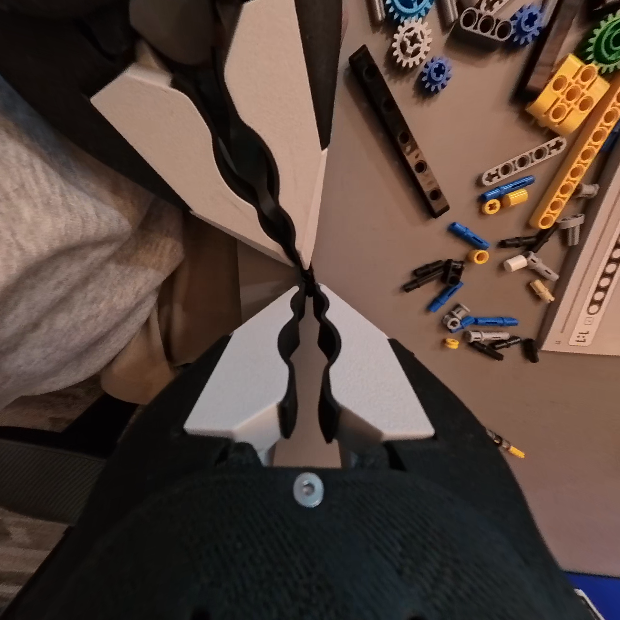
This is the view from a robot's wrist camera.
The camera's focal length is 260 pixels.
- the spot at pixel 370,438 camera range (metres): 0.065
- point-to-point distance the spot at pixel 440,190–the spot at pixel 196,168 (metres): 0.117
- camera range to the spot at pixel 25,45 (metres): 0.064
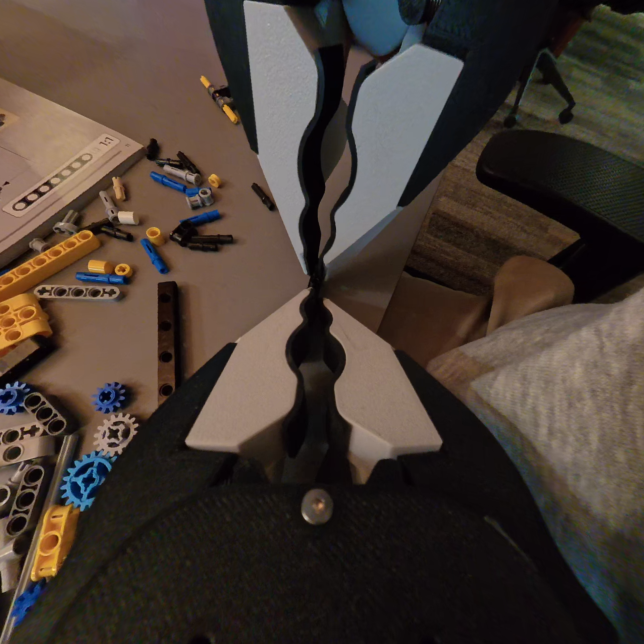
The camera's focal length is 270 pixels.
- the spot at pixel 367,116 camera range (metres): 0.083
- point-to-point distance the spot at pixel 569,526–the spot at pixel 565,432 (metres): 0.023
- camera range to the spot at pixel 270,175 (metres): 0.110
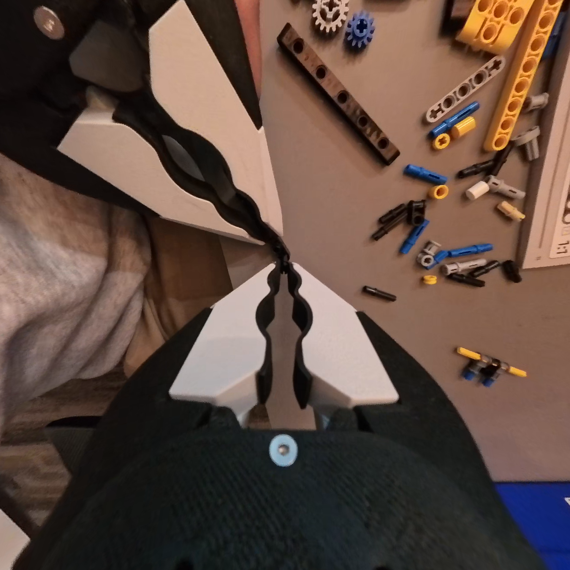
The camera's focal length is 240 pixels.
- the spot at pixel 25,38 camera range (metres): 0.063
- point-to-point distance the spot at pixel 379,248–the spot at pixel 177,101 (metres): 0.134
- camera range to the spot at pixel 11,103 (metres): 0.074
